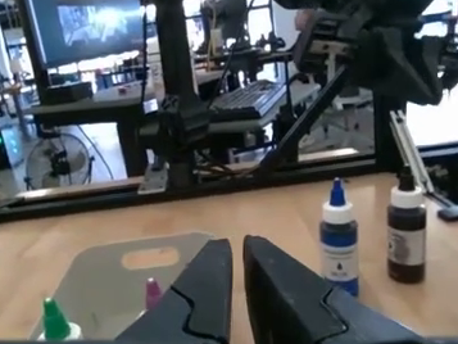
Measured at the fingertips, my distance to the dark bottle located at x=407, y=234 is 349 mm.
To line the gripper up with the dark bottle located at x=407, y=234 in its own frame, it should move 193 mm to the right and 133 mm down.
